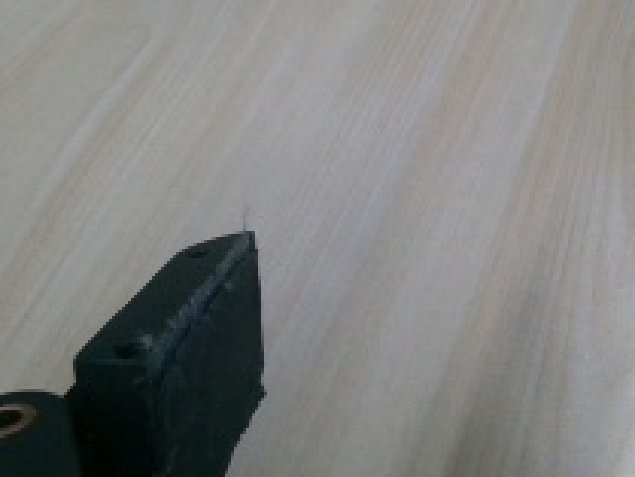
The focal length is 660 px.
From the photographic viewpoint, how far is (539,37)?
20.2cm

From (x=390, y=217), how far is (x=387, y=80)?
0.05m

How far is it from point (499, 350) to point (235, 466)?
0.219ft

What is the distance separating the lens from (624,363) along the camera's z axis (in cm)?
15.1

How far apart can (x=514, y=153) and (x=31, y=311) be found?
0.439 feet

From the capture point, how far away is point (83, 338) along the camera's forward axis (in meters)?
0.17

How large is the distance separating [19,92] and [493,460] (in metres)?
0.17

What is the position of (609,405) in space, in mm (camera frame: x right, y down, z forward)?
(69, 40, 147)

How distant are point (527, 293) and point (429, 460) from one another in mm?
48

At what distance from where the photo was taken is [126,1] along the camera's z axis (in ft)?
0.75

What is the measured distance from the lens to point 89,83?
0.21m

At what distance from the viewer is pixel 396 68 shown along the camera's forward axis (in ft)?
0.66

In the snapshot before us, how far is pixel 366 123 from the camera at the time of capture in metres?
0.19

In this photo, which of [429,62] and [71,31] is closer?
[429,62]

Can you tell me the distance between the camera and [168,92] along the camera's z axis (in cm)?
20.7

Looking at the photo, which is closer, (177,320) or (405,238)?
(177,320)

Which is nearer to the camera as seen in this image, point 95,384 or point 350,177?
point 95,384

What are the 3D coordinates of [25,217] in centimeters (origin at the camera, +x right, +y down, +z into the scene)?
(-7.7, -0.6, 19.2)

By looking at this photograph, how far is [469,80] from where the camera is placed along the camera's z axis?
0.646 ft

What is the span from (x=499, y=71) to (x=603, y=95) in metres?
0.03

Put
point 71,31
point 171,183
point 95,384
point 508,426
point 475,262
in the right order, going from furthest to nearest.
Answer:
1. point 71,31
2. point 171,183
3. point 475,262
4. point 508,426
5. point 95,384

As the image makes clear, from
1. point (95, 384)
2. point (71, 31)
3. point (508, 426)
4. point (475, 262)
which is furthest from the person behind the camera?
point (71, 31)

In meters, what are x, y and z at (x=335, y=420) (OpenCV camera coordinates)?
(0.005, 0.042, 0.155)
